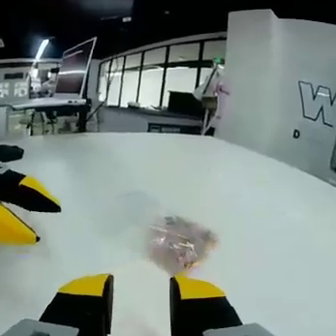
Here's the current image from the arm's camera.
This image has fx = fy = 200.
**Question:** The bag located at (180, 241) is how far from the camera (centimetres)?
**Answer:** It's 23.5 centimetres away.

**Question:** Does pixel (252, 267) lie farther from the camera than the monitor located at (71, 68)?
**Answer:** no

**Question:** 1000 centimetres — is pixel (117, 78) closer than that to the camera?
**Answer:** yes

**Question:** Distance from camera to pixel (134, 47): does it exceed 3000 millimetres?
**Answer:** yes

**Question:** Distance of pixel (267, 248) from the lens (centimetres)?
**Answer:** Its depth is about 24.6 centimetres.

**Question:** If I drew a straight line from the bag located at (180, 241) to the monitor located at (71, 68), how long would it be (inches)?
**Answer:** 32.3 inches

